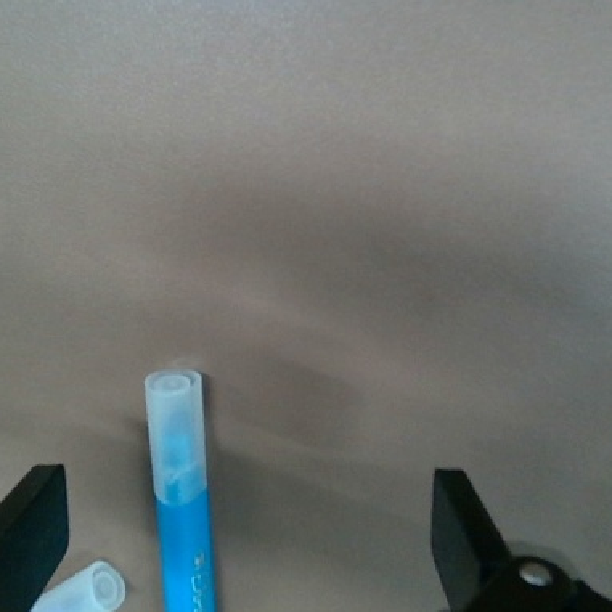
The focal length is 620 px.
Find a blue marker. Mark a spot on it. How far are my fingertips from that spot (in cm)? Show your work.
Where the fingertips would meet: at (256, 484), depth: about 16.4 cm
Blue marker: at (180, 514), depth: about 17.7 cm
Forward = object depth - fingertip depth = 17.7 - 16.4 = 1.3 cm
Right of the fingertips: about -2.3 cm
Down from the fingertips: about 1.4 cm
Total distance = sqrt(forward^2 + right^2 + down^2) = sqrt(1.3^2 + (-2.3)^2 + 1.4^2) = 3.0 cm
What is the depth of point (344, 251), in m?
0.163
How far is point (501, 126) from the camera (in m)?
0.153
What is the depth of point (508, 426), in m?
0.175
